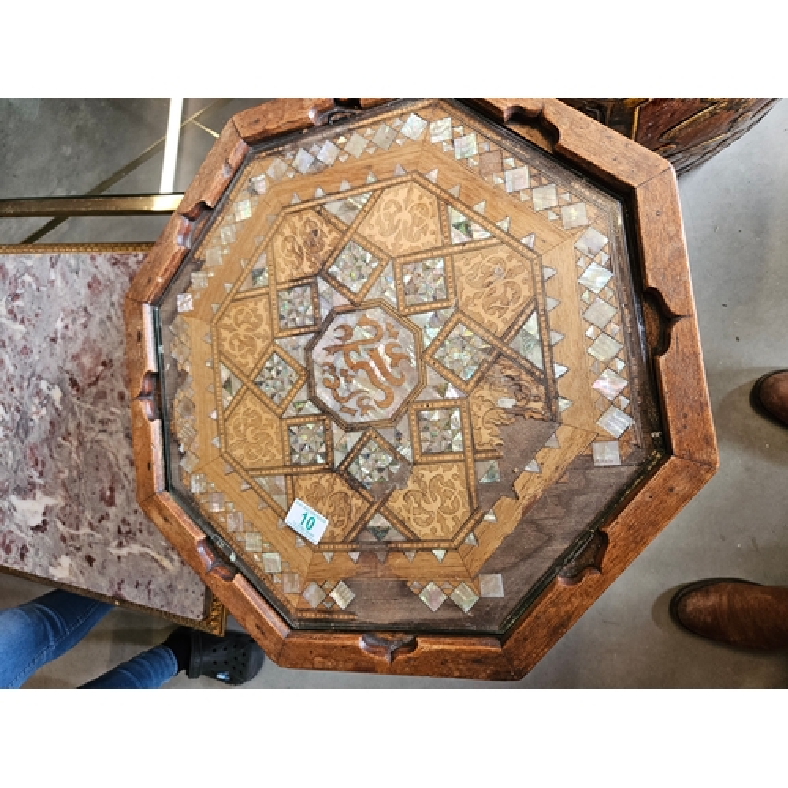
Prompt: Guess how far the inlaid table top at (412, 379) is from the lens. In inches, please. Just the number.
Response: 24.9

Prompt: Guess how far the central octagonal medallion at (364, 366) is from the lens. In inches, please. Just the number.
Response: 25.4

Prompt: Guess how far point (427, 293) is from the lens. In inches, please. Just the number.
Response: 24.7

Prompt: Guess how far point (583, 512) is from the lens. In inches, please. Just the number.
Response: 23.3

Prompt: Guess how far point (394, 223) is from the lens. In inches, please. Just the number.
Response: 25.2

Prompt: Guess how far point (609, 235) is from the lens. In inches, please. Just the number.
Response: 23.4

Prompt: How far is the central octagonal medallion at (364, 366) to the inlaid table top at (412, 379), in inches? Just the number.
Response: 1.8

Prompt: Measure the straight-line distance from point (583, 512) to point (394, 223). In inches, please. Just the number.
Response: 11.8

